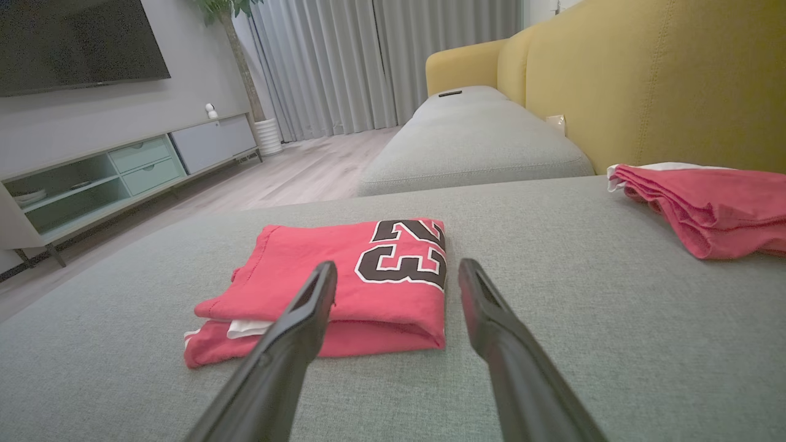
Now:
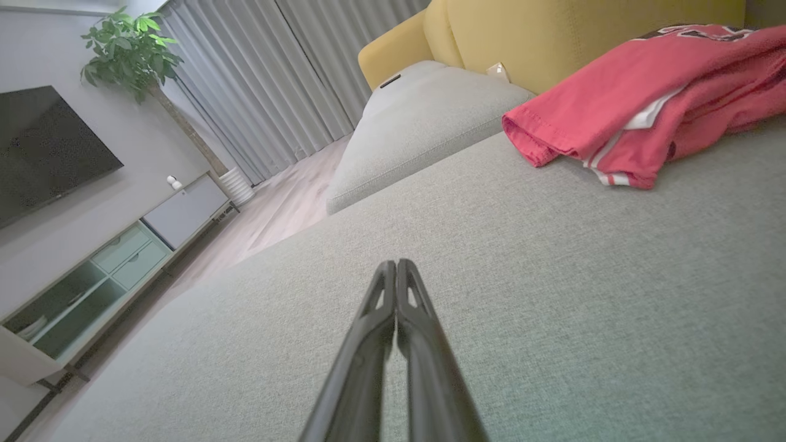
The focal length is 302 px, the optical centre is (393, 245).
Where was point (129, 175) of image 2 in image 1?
[171, 88]
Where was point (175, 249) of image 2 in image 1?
[190, 174]
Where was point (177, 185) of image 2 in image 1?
[213, 115]
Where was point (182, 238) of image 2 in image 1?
[200, 166]
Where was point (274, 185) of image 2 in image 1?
[303, 148]
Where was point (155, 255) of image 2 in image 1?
[168, 172]
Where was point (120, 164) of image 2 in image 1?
[167, 75]
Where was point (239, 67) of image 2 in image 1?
[312, 27]
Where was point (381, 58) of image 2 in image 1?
[448, 68]
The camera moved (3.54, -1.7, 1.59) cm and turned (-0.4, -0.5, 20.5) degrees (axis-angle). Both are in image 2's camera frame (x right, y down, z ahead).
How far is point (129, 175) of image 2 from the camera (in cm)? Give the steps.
In image 1: (171, 88)
Lens distortion: small
With the camera's turn undone = (171, 88) rotated by (0.4, 0.5, -20.5) degrees = (133, 173)
Parallax in x = 133 - 129 = 4 px, too small to triangulate
Depth: about 253.1 cm
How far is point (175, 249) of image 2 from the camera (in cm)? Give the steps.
In image 1: (190, 174)
Lens distortion: small
With the camera's turn undone = (190, 174) rotated by (0.4, 0.5, -20.5) degrees = (181, 247)
Parallax in x = 181 - 175 = 6 px, too small to triangulate
Depth: about 229.6 cm
